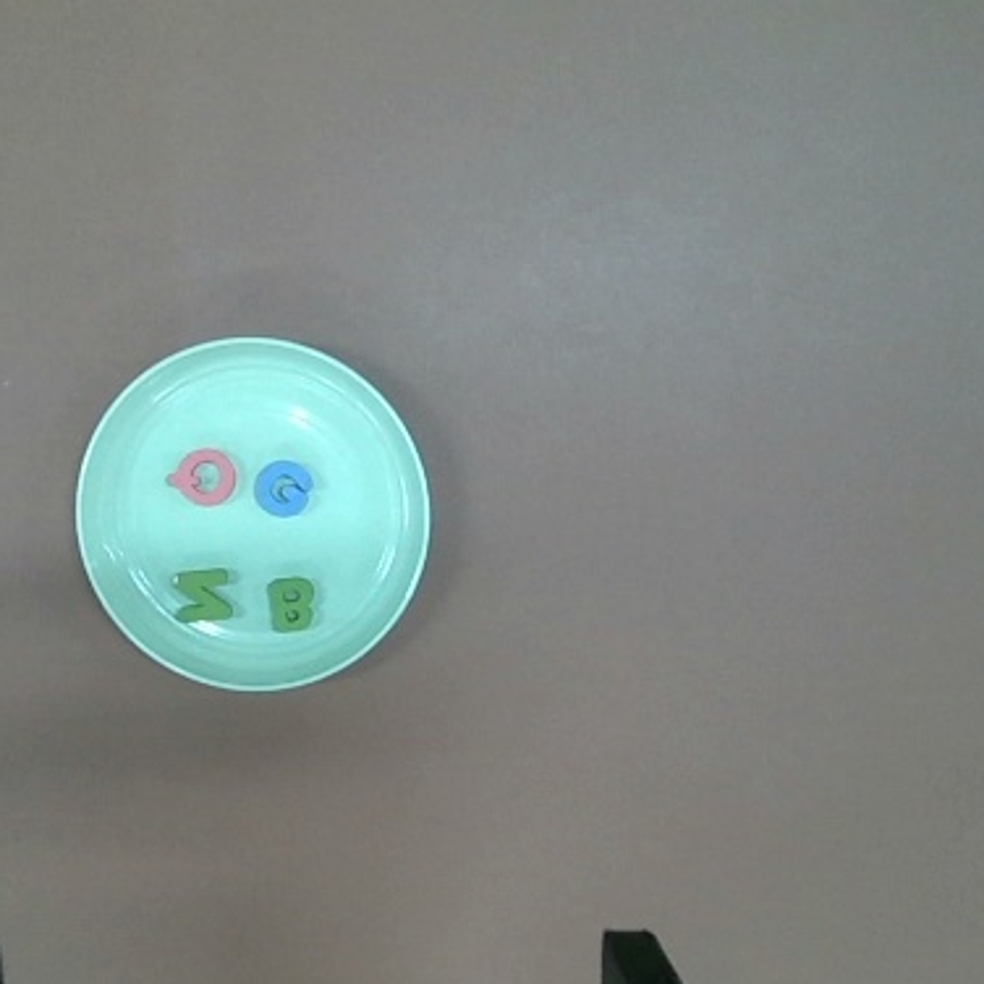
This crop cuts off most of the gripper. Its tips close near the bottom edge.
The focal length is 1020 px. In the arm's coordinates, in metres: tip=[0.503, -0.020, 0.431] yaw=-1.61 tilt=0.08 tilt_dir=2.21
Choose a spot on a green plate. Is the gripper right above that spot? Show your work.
Green plate: pixel (116, 511)
Going straight down, the gripper lands at: (388, 564)
Error right in the image ≈ -0.155 m
Error up in the image ≈ 0.033 m
Image right, in the arm's axes = (cos(yaw), sin(yaw)) = (cos(-1.61), sin(-1.61)) = (-0.039, -0.999)
Image up, in the arm's axes = (-sin(yaw), cos(yaw)) = (0.999, -0.039)
Move = error right * image right + error up * image up = -0.155 * (-0.039, -0.999) + 0.033 * (0.999, -0.039) = (0.039, 0.154) m
Target = tip + move = (0.503, -0.020) + (0.039, 0.154) = (0.542, 0.134) m
Length of the move = sqrt(0.039^2 + 0.154^2) = 0.159 m
Lined up (within 0.02 m)? 0.159 >= 0.02, so no
